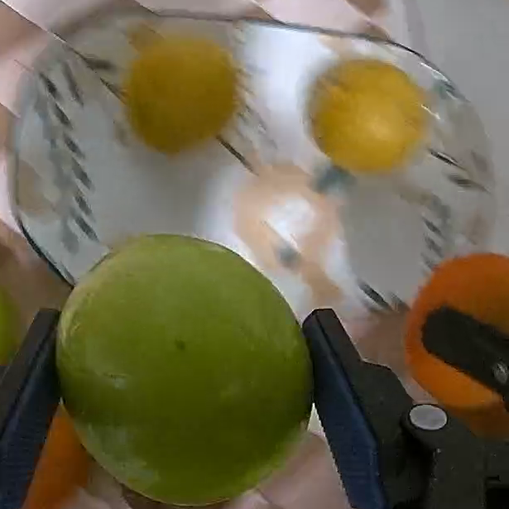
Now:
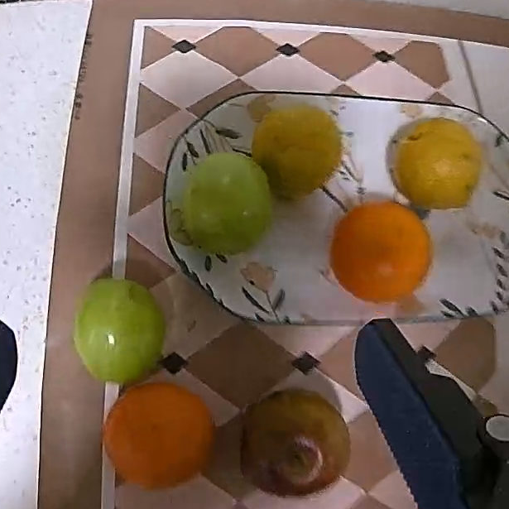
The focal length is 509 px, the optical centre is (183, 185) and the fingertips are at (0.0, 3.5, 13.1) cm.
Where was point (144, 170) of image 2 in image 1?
out of view
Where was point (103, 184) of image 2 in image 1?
out of view
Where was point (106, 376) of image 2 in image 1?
out of view
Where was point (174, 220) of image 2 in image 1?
[24, 179]
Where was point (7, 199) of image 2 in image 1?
out of view
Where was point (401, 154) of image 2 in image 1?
[323, 102]
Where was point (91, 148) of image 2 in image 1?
out of view
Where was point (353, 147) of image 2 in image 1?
[261, 88]
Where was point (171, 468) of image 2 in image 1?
[49, 484]
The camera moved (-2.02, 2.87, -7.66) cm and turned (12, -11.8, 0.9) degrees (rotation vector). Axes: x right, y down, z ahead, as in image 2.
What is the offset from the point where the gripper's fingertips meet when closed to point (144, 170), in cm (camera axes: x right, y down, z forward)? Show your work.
Same point in image 1: out of view, so can't triangulate
Depth by eye ~ 35.9 cm
Right of the camera = (x - centre x) * depth / focal length = (144 - 183) * 35.9 / 509 = -2.8 cm
Down from the camera = (y - centre y) * depth / focal length = (170 - 185) * 35.9 / 509 = -1.1 cm
From the fingertips = (right, down, depth) - fingertips = (-2.8, -1.1, 35.9) - (0.0, 3.5, 13.1) = (-2.8, -4.6, 22.8) cm
Between the fingers? no
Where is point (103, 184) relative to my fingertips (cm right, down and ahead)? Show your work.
Same point in image 1: out of view, so can't triangulate
Depth by eye ~ 35.6 cm
Right of the camera = (x - centre x) * depth / focal length = (103 - 183) * 35.6 / 509 = -5.6 cm
Down from the camera = (y - centre y) * depth / focal length = (184 - 185) * 35.6 / 509 = -0.1 cm
From the fingertips = (right, down, depth) - fingertips = (-5.6, -0.1, 35.6) - (0.0, 3.5, 13.1) = (-5.6, -3.6, 22.5) cm
Between the fingers? no
